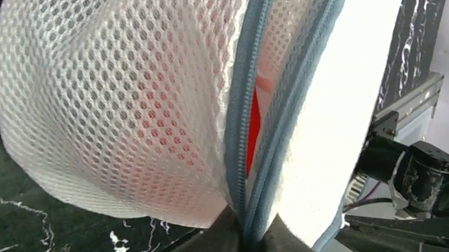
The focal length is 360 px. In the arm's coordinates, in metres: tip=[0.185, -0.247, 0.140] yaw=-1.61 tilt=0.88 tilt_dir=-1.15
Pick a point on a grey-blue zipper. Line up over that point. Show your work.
Grey-blue zipper: at (249, 49)
Where the gripper would land: (106, 122)
Error right in the picture ≈ -0.011 m, after correcting for the viewing angle (in raw pixels, the point is right of the landing spot)
Error up in the picture ≈ 0.067 m
Picture right, in the arm's axes = (cos(yaw), sin(yaw)) = (cos(-1.61), sin(-1.61)) = (-0.039, -0.999)
Picture up, in the arm's axes = (-sin(yaw), cos(yaw)) = (0.999, -0.039)
Move = error right × picture right + error up × picture up = -0.011 × (-0.039, -0.999) + 0.067 × (0.999, -0.039) = (0.067, 0.008) m
Target = tip + move = (0.185, -0.247) + (0.067, 0.008) = (0.252, -0.239) m
Length of the move = √(0.067² + 0.008²) = 0.067 m
Lined up to begin with (within 0.02 m)? 0.067 ≥ 0.02, so no
